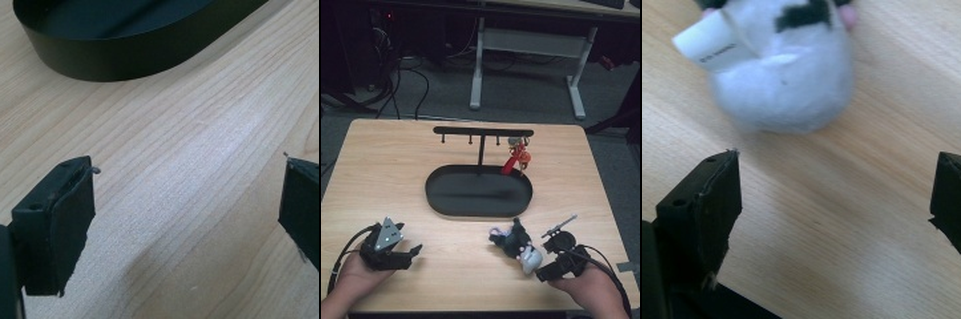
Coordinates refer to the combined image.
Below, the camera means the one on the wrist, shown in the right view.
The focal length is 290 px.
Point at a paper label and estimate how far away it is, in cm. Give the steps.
Pixel: (715, 43)
Edges: (698, 23), (726, 67)
Apparent size = √((726 - 698)² + (67 - 23)²) = 52 px
Actual size ≈ 1.4 cm
Distance from the camera = focal length · actual size / apparent size = 290 · 1.4 / 52 = 7.8 cm
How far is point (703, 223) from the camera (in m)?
0.070
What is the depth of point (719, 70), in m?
0.086
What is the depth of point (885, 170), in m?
0.141
